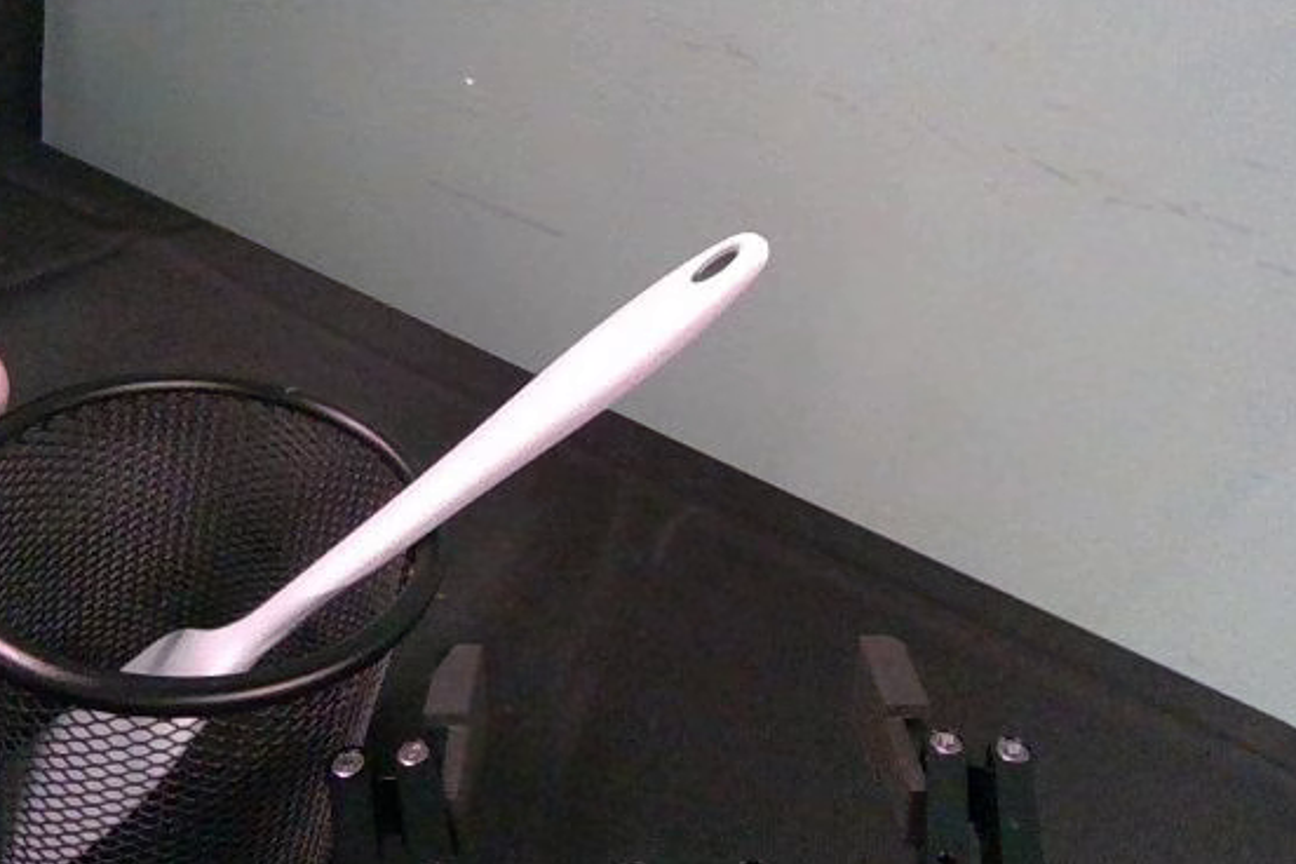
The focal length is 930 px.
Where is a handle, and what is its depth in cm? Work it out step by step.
Location: (684, 304)
Edges: (250, 630), (767, 242)
Size in pixels = √((767 - 250)² + (630 - 242)²) = 646 px
Physical size ≈ 12.9 cm
Distance = focal length · physical size / size in pixels = 930 · 12.9 / 646 = 18.6 cm
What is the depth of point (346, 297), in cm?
43.9
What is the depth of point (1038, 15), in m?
0.596
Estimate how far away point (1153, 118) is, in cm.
59.7
